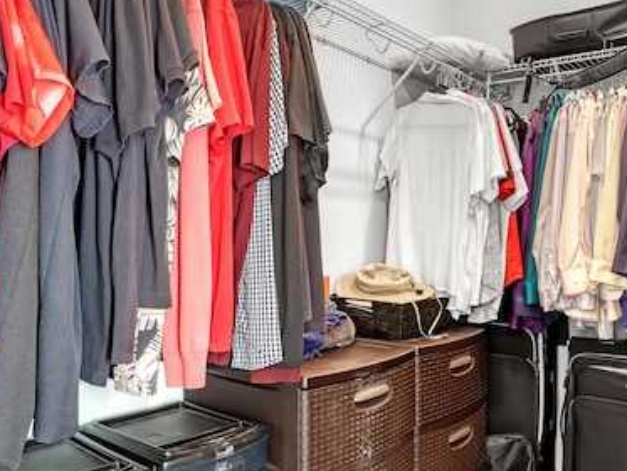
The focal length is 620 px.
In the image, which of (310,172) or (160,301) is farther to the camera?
(310,172)

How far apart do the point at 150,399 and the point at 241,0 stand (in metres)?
1.12

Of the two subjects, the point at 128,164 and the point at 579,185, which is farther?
the point at 579,185

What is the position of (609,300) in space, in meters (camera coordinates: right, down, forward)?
(1.04, 0.23, 2.21)

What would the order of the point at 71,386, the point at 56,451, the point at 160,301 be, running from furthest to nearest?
the point at 56,451 > the point at 160,301 > the point at 71,386

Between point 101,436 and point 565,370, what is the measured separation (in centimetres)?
197

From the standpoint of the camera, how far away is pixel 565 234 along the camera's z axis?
89.3 inches

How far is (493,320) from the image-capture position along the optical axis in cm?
242

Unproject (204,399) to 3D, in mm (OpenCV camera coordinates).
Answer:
(-315, 470, 1786)

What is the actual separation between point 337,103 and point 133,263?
146 centimetres

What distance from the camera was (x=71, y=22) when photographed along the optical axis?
40.4 inches

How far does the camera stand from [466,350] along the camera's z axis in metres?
2.17

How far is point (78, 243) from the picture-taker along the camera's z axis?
3.65ft

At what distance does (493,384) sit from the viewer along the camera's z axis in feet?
8.61

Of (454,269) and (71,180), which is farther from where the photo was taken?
(454,269)

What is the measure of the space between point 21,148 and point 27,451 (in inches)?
30.4

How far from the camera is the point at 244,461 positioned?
59.9 inches

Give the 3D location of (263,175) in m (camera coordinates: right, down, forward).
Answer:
(-0.12, -0.14, 1.41)

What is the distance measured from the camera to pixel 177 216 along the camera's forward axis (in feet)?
4.19

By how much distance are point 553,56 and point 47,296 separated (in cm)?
228

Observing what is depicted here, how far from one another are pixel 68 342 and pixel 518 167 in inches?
71.5

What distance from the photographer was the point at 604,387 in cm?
240

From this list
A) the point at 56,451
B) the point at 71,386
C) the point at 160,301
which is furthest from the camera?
the point at 56,451
